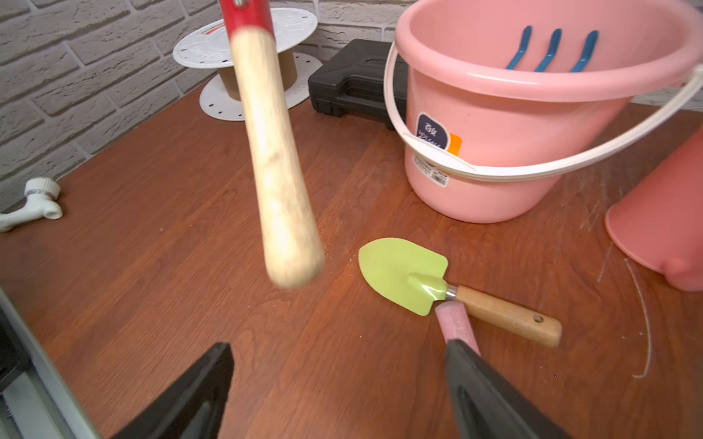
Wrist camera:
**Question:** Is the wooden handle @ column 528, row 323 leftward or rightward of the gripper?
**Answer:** right

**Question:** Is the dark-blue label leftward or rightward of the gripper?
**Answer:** right

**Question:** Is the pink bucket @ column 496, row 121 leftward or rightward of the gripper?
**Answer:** right

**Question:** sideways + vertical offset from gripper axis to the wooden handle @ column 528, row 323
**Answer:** right by 16 centimetres, down by 8 centimetres

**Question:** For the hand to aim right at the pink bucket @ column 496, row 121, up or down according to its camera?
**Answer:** up

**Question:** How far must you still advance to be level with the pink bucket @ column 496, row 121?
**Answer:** 14 centimetres

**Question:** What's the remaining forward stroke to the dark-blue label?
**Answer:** 18 centimetres

